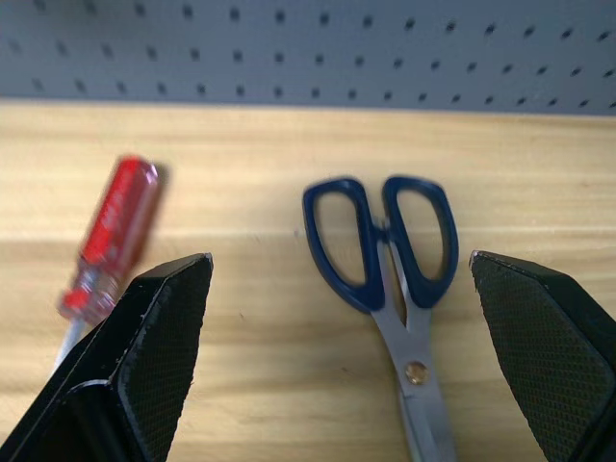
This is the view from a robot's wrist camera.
Determine the distance from the dark-handled scissors seen at (416, 351) to the surface at (545, 124). Report lengths in centimetres. Tell me briefly.
Answer: 20.2 centimeters
what depth is the surface at (526, 248) at
Report lengths in centimetres. Tell me briefly.
Answer: The camera is 20.5 centimeters from the surface at (526, 248).
Tell me how far into the scene the surface at (372, 308) sits, measured from the camera. Report lengths in centimetres. Tell me briefly.
Answer: 17.3 centimeters.
Please report the distance between the lens and the red-handled screwdriver seen at (110, 236). Report lengths in centimetres. Tell me briefly.
Answer: 17.6 centimeters from the camera.
nearer the camera? the dark-handled scissors seen at (416, 351) or the surface at (205, 281)
Tell me briefly.
Answer: The surface at (205, 281) is nearer.
For the surface at (353, 246) and the surface at (348, 335), which is farther from the camera? Tell me briefly.
Answer: The surface at (353, 246) lies farther out.
